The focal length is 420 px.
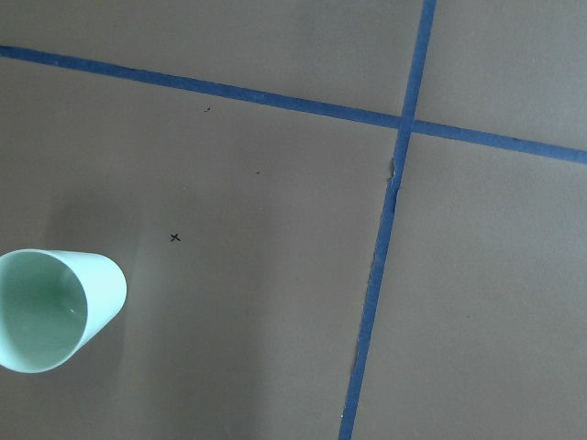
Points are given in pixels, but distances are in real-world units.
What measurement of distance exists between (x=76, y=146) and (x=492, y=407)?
397mm

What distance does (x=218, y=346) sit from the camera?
343mm

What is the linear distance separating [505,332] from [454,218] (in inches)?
3.96

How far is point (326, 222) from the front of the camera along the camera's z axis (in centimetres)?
34.1

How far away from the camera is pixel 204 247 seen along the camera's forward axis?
34.3 cm

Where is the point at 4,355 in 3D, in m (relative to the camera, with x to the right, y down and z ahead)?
(-0.183, 0.086, 0.266)

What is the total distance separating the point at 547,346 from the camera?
0.340 metres

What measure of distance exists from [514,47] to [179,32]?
0.269m

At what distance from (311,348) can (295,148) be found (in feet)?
0.533

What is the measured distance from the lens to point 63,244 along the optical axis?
34.4 centimetres

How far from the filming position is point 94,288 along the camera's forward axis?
0.278m

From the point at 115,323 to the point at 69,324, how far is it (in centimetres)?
3.3

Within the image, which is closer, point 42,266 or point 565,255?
point 42,266

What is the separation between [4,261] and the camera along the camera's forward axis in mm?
264

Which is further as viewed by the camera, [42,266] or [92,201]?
[92,201]

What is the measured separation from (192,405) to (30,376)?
5.28 inches

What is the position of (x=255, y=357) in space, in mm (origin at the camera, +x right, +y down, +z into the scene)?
(-32, 113, 343)

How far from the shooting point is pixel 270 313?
34.2 cm

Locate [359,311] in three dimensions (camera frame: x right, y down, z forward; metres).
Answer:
(0.053, 0.075, 0.342)

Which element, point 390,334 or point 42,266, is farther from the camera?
point 390,334

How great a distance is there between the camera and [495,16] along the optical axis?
1.113 feet
